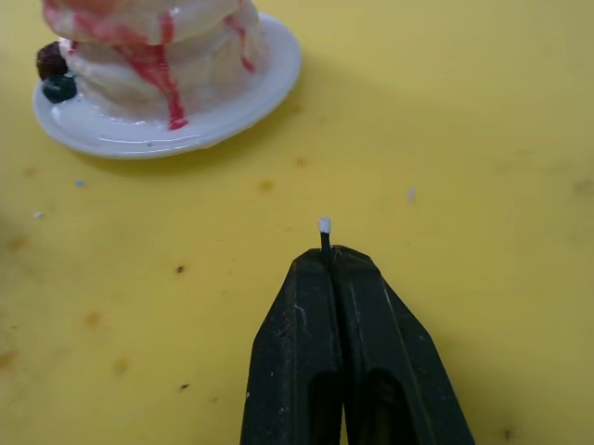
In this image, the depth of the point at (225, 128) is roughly 13.9 centimetres.
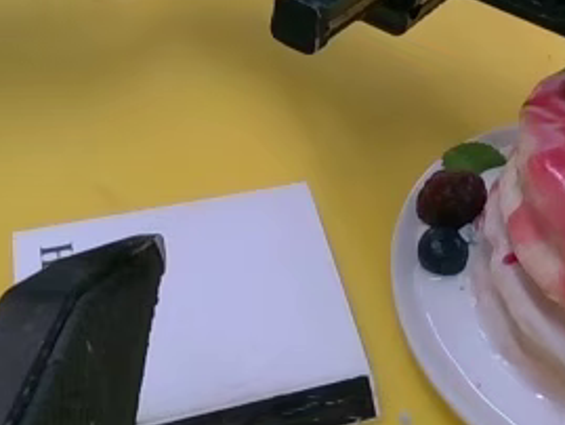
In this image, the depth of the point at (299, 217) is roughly 24.1 centimetres.
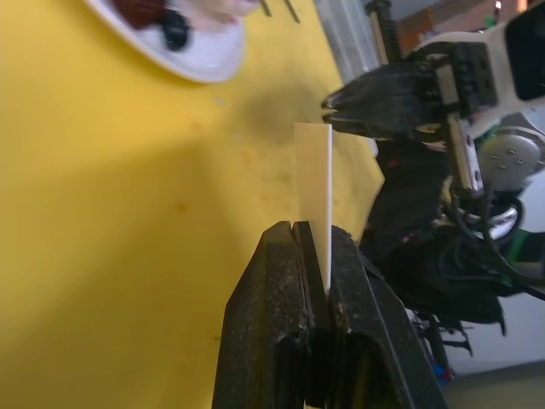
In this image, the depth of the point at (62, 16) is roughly 10.3 centimetres.
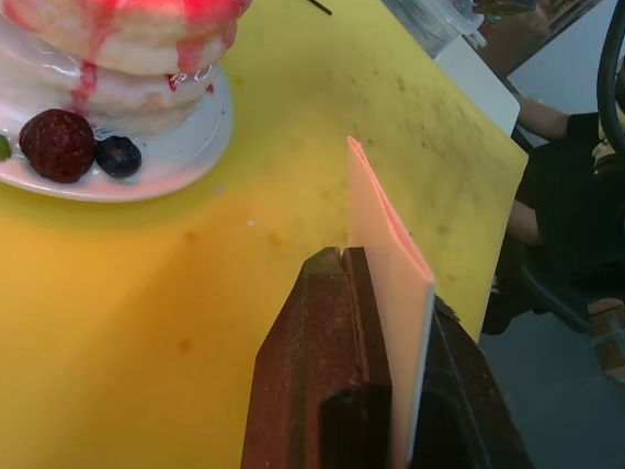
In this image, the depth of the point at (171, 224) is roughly 14.9 centimetres.
